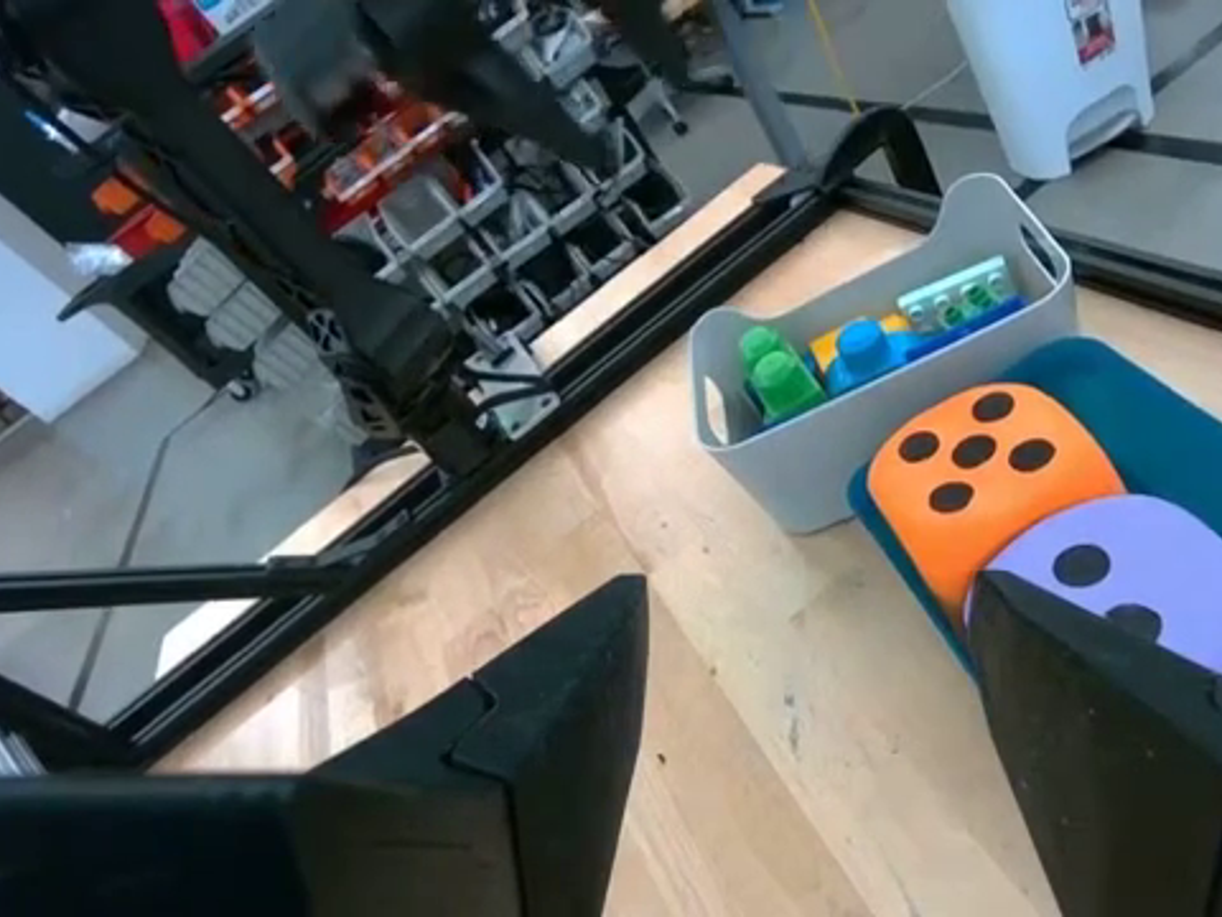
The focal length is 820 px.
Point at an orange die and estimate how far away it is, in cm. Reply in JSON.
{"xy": [991, 462], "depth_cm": 30.8}
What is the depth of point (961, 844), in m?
0.30
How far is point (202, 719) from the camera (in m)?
0.63
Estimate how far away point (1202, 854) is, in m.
0.06
